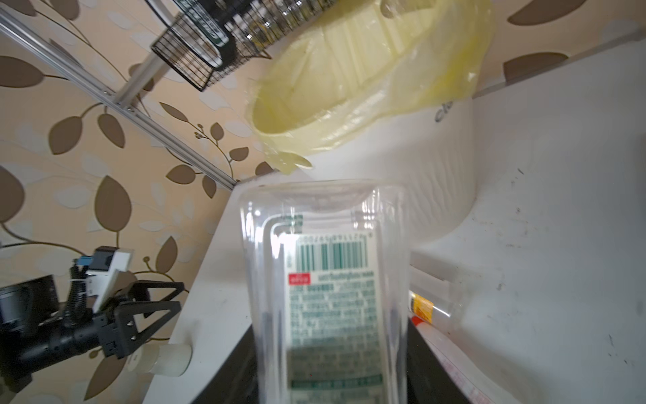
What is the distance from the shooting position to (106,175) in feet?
2.14

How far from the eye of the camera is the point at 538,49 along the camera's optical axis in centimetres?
42.9

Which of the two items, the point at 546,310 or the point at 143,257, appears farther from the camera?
the point at 143,257

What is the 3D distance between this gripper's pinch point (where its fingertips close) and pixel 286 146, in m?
0.17

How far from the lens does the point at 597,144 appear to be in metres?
0.33

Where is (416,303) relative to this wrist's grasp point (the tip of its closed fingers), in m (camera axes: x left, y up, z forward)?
(-0.115, -0.085, 0.210)

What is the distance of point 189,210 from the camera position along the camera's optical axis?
2.720 ft

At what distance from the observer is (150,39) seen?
0.53 meters

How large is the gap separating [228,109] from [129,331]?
53.7 cm

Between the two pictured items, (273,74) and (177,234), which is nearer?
(273,74)

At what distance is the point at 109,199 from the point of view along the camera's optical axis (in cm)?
65.1

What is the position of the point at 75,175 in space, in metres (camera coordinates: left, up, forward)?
(0.682, 0.050, 0.603)

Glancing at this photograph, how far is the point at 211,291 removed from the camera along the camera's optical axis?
656mm

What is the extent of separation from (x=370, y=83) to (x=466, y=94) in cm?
10.0

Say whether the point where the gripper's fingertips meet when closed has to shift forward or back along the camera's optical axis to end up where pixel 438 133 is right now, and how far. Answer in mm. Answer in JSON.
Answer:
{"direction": "forward", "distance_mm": 128}

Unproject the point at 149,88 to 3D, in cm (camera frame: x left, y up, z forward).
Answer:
(52.1, 28.8, 64.6)

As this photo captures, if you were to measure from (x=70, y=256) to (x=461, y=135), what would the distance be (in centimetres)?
89.1

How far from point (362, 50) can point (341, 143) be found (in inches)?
9.88

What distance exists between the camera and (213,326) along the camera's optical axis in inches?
22.75

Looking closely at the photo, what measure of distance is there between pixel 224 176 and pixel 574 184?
99.3 centimetres

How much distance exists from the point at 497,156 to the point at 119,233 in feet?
3.14

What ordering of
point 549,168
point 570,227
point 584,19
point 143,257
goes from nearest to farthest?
point 570,227, point 549,168, point 584,19, point 143,257

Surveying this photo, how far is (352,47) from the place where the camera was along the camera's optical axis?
36.9 centimetres

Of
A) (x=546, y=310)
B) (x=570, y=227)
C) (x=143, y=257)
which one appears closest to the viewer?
(x=546, y=310)

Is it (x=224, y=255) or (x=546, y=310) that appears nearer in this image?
(x=546, y=310)

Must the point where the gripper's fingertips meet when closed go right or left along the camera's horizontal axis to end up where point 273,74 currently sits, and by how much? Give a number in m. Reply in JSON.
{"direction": "left", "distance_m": 0.087}

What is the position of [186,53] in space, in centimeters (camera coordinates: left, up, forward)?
(24.1, 22.1, 37.5)
